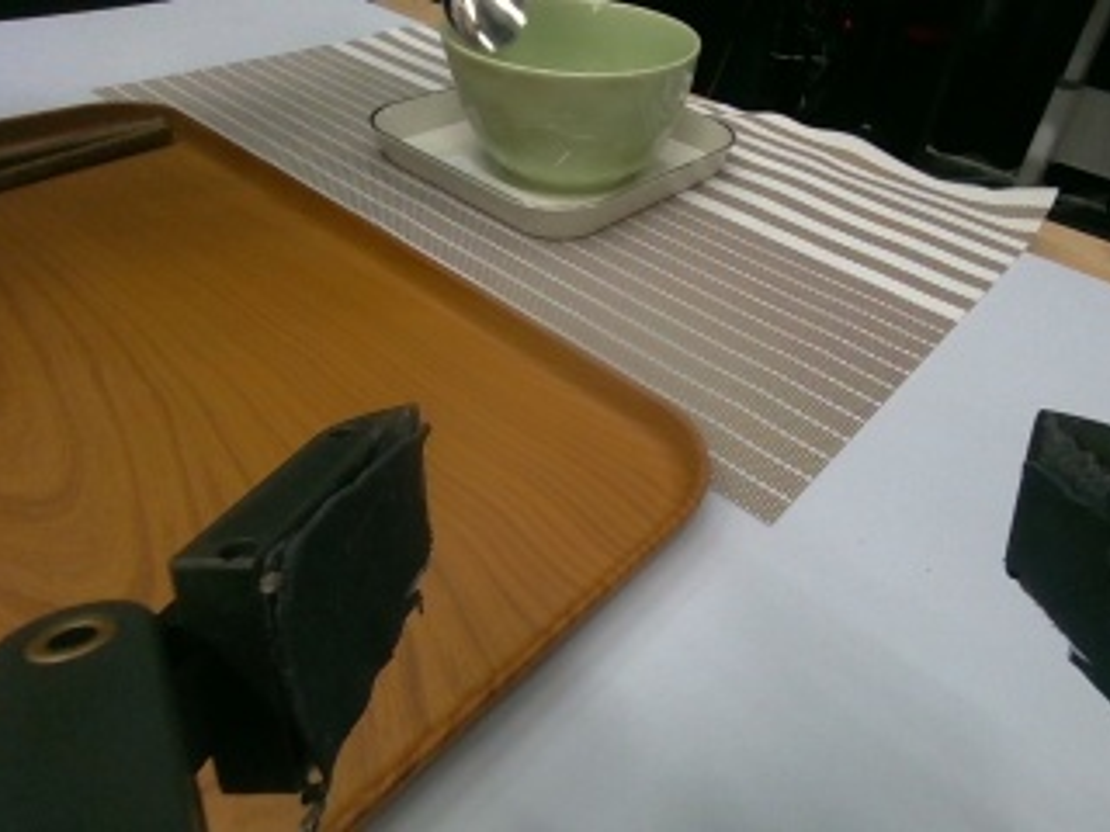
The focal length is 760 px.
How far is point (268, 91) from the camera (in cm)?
43.7
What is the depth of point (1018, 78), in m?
1.495
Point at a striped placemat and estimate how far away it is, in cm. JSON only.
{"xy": [771, 296], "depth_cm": 31.6}
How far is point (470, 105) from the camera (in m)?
0.339
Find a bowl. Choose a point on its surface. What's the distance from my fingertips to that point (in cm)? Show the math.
Where the fingertips would meet: at (703, 473), depth ≈ 11.2 cm
Bowl: at (570, 95), depth ≈ 30.9 cm
Ahead = object depth - fingertip depth = 30.9 - 11.2 = 19.7 cm
Right of the fingertips ≈ -3.9 cm
Down from the fingertips ≈ -14.1 cm
Straight-line distance = sqrt(ahead^2 + right^2 + down^2) = sqrt(19.7^2 + (-3.9)^2 + (-14.1)^2) = 24.5 cm
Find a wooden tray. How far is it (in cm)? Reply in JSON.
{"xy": [168, 317], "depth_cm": 26.9}
